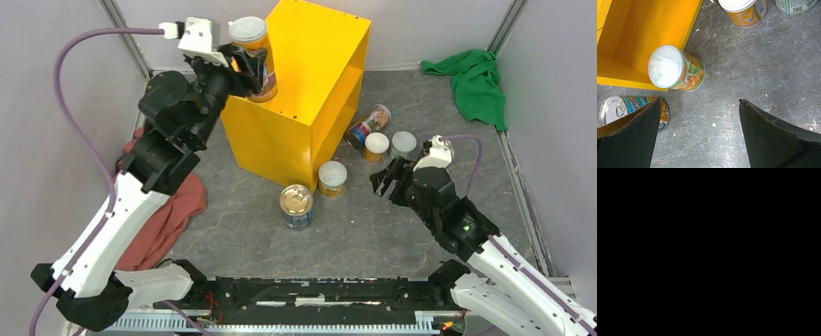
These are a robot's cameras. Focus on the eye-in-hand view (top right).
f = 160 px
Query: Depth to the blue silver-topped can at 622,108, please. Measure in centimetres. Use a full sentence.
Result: The blue silver-topped can at 622,108 lies at roughly 27.8 centimetres from the camera.
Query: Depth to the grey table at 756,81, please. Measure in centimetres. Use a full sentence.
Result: The grey table at 756,81 lies at roughly 29.0 centimetres from the camera.
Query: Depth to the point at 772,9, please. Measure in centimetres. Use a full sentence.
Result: The point at 772,9 lies at roughly 29.1 centimetres from the camera.
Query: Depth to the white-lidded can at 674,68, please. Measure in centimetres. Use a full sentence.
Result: The white-lidded can at 674,68 lies at roughly 26.4 centimetres from the camera.
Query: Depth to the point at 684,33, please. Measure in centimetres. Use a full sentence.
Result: The point at 684,33 lies at roughly 35.5 centimetres from the camera.
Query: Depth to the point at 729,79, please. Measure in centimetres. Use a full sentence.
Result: The point at 729,79 lies at roughly 31.2 centimetres from the camera.
